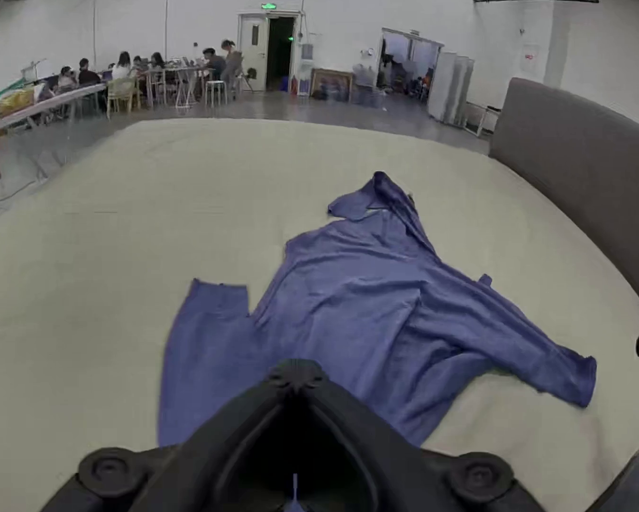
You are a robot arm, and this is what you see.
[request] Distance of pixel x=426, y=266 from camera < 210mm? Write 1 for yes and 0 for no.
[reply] 0
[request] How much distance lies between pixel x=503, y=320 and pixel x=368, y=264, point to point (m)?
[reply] About 0.240m
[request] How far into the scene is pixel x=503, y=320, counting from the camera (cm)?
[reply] About 35.8cm
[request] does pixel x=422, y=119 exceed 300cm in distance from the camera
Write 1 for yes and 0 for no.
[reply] 1
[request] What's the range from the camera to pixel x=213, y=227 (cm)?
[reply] About 44.7cm
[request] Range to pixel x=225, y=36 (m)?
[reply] About 4.927m
